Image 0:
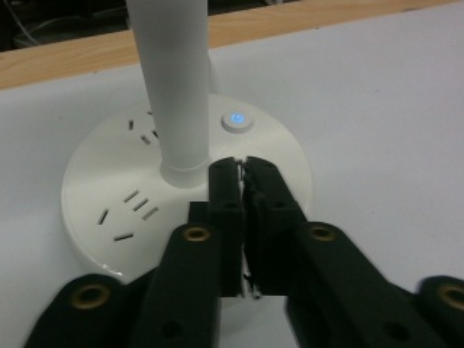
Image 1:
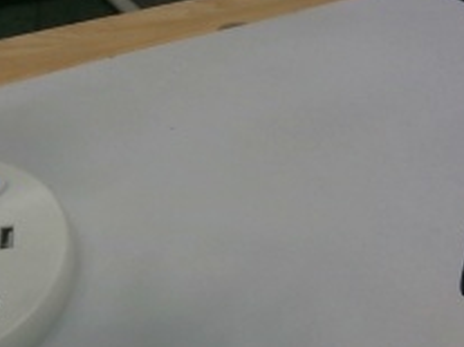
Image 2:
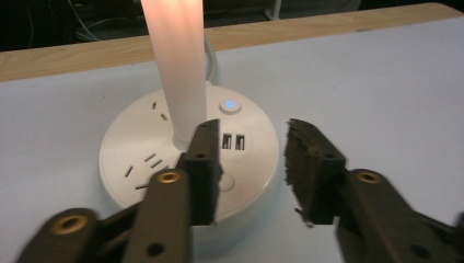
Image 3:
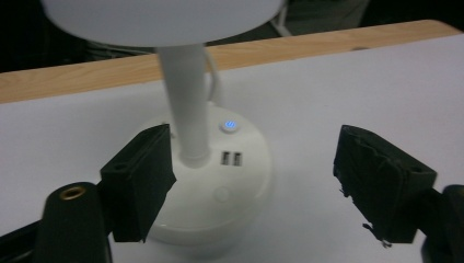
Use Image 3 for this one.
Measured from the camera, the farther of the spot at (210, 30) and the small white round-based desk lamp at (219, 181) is the small white round-based desk lamp at (219, 181).
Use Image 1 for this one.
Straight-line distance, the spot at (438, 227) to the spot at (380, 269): six centimetres.
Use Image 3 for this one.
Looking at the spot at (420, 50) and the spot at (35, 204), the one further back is the spot at (420, 50).
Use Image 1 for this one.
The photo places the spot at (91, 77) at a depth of thirty-five centimetres.
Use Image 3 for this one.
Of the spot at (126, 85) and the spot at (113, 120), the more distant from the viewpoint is the spot at (126, 85).
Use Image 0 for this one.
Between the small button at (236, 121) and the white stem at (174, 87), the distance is six centimetres.
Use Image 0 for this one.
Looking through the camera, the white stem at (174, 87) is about ten centimetres away.
